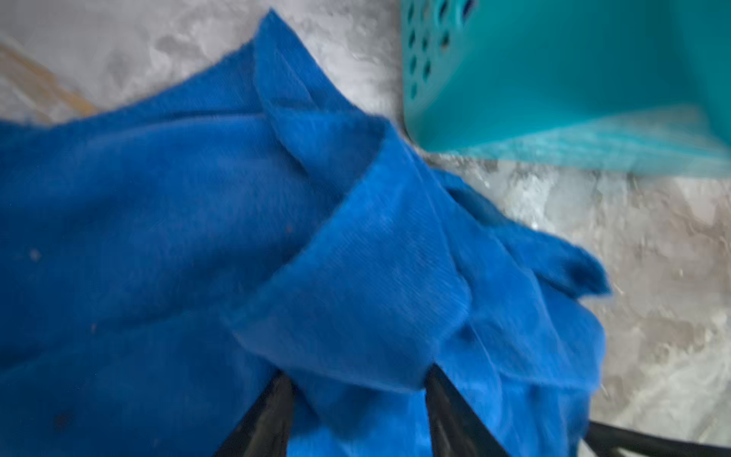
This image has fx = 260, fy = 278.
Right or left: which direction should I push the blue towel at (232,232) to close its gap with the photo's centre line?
right
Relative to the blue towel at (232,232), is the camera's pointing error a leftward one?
no
